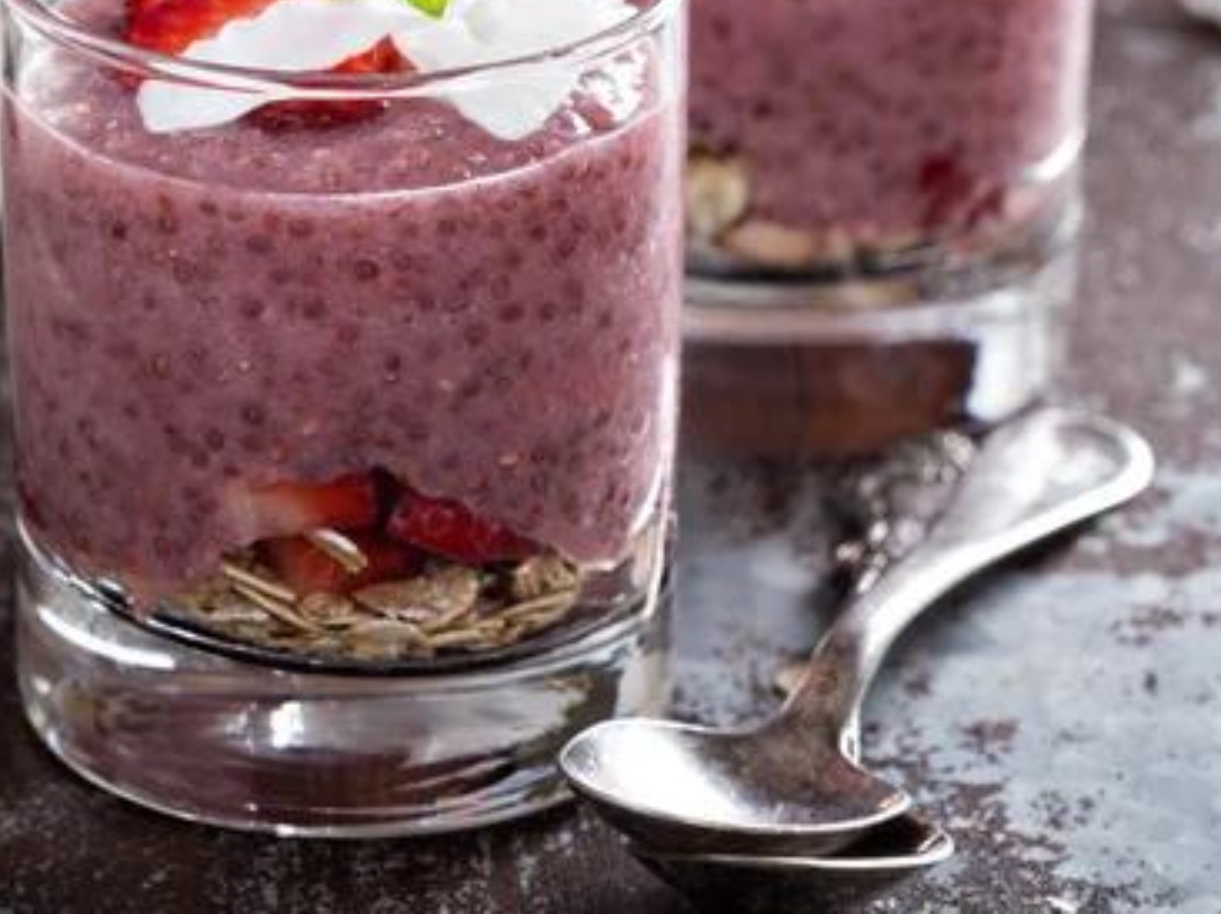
Q: I'm checking: the glass tumbler at (x=338, y=368) further than 70 centimetres from the camera? Format: JSON
A: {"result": false}
Q: Depth reading at the surface at (x=498, y=498)? (in centimeters) Format: JSON
A: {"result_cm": 43.9}
Q: Measure the straight-line distance from the glass tumbler at (x=338, y=368) to the metal spoon at (x=822, y=712). (in centimeters) Format: JSON
A: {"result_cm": 6.9}
Q: Could you check which is nearer to the camera, the surface at (x=95, y=418) or the surface at (x=1112, y=131)? Format: JSON
A: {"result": "surface at (x=95, y=418)"}
Q: Depth estimate for the metal spoon at (x=822, y=712), please. (in centimeters) Format: JSON
A: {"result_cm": 46.4}
